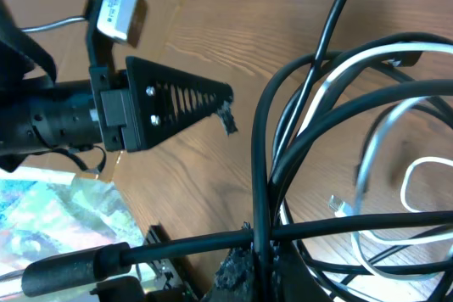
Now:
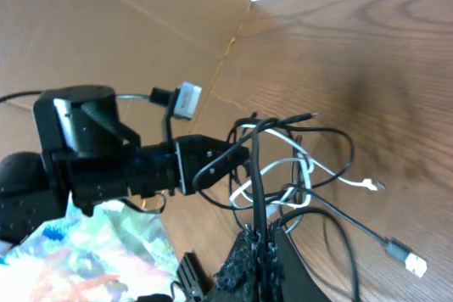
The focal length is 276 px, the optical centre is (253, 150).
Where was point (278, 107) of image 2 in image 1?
[250, 57]
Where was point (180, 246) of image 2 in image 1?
[144, 218]
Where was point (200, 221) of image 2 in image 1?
[165, 190]
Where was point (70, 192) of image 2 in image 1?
moved
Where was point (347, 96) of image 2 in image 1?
[332, 40]
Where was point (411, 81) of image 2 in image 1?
[409, 19]
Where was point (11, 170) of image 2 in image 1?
moved
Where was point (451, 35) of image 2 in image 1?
out of view
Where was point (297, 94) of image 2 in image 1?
[271, 41]
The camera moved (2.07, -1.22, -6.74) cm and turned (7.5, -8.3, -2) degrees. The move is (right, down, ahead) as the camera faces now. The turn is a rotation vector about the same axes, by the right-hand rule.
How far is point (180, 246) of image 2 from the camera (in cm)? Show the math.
In image 1: (144, 218)
Lens distortion: small
Corrected for the turn = (144, 218) rotated by (-7.5, 8.3, 2) degrees = (182, 250)
Disparity in y = 250 - 246 = 4 px, too small to triangulate
Depth ≈ 75.5 cm
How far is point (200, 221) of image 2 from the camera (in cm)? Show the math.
In image 1: (165, 190)
Lens distortion: small
Corrected for the turn = (165, 190) rotated by (-7.5, 8.3, 2) degrees = (204, 223)
Disparity in x = 204 - 200 = 4 px, too small to triangulate
Depth ≈ 71.2 cm
